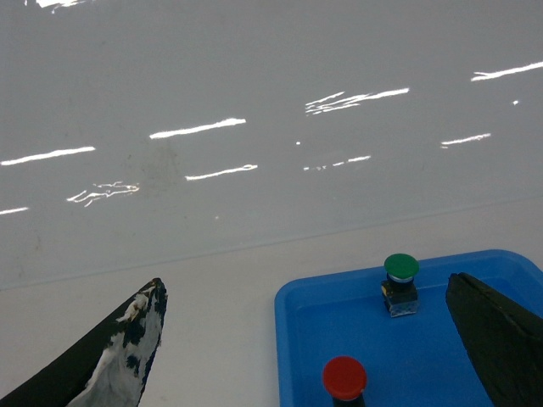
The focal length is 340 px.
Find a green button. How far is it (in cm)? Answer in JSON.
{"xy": [402, 266], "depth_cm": 38.9}
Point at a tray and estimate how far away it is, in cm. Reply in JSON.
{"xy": [331, 315], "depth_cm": 43.7}
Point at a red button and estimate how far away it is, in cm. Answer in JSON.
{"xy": [344, 373], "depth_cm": 29.7}
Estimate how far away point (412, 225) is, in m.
0.574
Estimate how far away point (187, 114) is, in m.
0.558
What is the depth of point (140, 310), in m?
0.082
